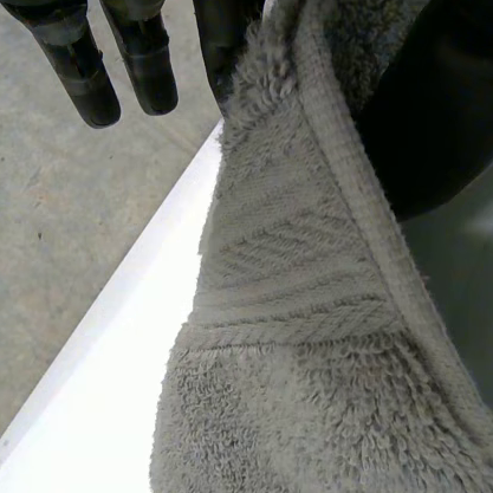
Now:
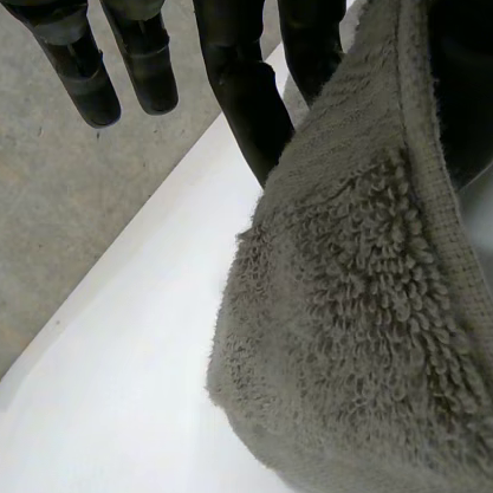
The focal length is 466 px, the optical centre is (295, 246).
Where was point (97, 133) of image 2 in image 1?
[38, 232]
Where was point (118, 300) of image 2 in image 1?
[65, 418]
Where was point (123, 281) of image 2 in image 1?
[71, 393]
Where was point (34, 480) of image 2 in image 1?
out of view
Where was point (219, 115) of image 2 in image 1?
[165, 198]
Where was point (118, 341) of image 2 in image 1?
[61, 471]
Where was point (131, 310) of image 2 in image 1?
[76, 431]
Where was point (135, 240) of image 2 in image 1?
[85, 342]
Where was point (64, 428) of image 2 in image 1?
out of view
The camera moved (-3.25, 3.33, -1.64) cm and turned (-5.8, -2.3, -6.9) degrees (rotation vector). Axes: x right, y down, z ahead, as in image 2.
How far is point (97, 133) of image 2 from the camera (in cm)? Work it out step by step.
In image 1: (38, 232)
Lens distortion: small
Corrected for the turn = (38, 232) rotated by (5.8, 2.3, 6.9) degrees = (65, 156)
Shift in x = 65 - 97 = -32 px
Pixels from centre = 65 - 295 = -230 px
Depth = (focal length × move right - pixels from centre × move ahead) / shift = (466 × (-3.25) - (-230) × (-1.64)) / (-32) = (-1514.5 - 377.2) / (-32) = -1891.7 / (-32) = 59.1 cm
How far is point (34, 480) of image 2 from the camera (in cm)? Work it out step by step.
In image 1: out of view, so can't triangulate
Estimated depth ≈ 33.6 cm
